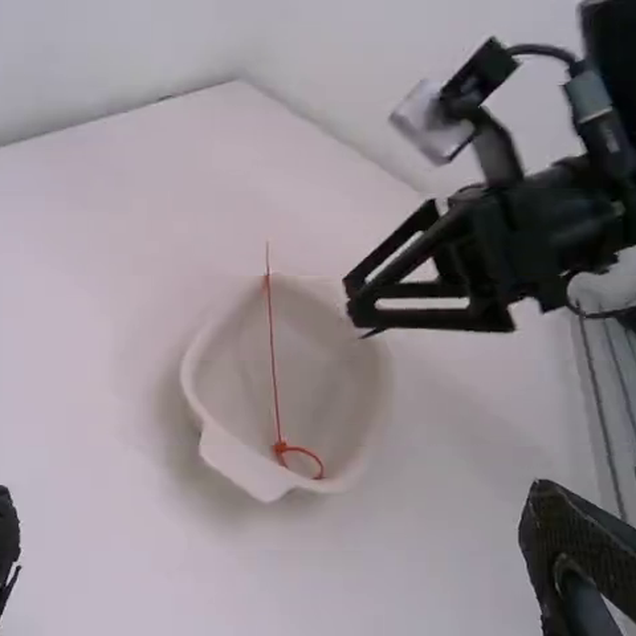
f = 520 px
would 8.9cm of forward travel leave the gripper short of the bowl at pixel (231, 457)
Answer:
yes
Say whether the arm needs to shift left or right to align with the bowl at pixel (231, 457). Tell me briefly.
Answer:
Hmm, left.
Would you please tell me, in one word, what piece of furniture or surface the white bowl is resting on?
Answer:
Table
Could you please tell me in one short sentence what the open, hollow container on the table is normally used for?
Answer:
It is normally used for holding food or other items.
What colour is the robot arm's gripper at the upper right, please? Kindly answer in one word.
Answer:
Black
